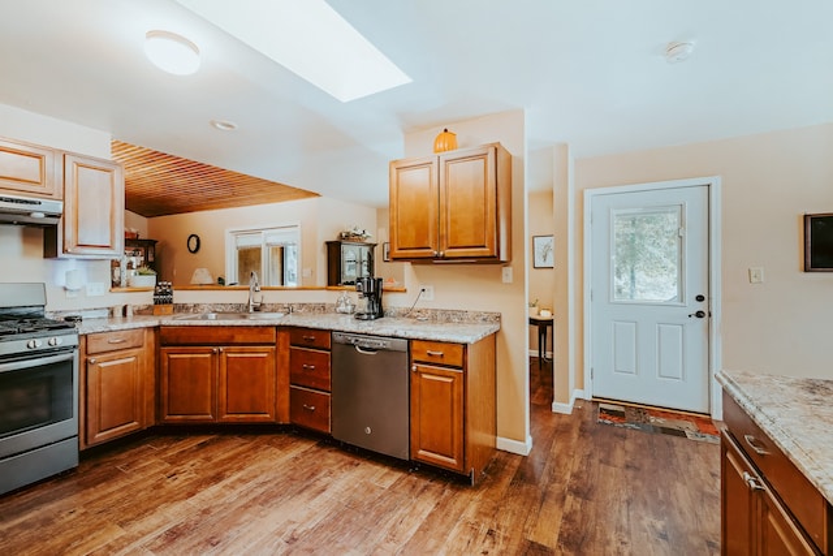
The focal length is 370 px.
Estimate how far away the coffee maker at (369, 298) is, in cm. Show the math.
Edge pixels: (369, 276), (369, 320)
Physical size ≈ 34.0 cm
Size in the image = 320 - 276 = 44 px
Depth = focal length * physical size / size in the image = 370 * 34.0 / 44 = 285.9 cm
